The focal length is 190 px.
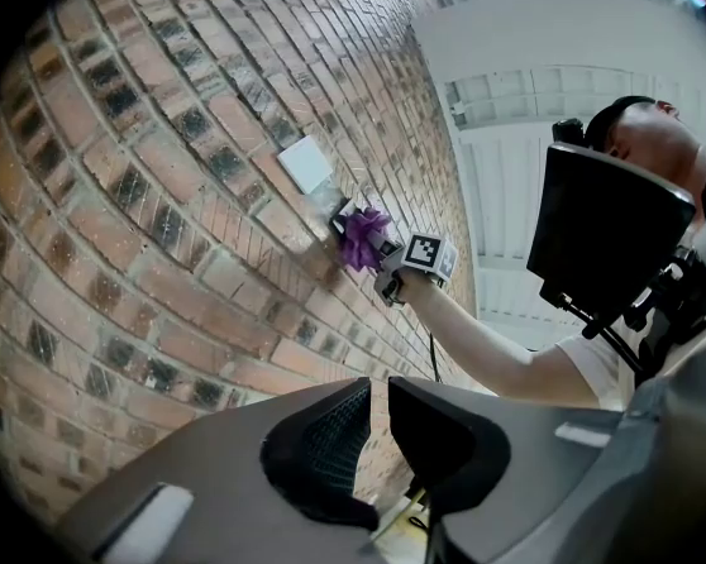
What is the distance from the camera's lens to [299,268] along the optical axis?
36.4 cm

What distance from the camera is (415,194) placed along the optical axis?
2.151 ft

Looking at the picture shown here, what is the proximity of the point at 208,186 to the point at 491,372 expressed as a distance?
0.527m

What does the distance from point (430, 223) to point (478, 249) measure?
162.4 centimetres

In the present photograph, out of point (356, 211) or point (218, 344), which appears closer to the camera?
point (218, 344)

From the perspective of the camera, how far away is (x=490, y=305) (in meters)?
2.556

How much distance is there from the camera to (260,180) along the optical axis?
28.3 cm

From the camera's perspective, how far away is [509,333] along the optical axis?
2.731m

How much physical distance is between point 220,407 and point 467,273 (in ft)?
5.610

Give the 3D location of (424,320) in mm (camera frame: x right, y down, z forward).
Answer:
(130, 72, 332)

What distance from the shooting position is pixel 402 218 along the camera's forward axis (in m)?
0.612

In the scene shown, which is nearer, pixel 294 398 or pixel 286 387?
pixel 294 398

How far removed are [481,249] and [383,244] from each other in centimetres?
213.5

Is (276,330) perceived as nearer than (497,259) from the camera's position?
Yes

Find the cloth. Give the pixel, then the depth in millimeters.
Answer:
[363,235], 429 millimeters

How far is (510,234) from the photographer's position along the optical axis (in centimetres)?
154.4

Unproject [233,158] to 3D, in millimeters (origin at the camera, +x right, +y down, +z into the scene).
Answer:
(-191, -189, 245)

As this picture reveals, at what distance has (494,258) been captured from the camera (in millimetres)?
1911
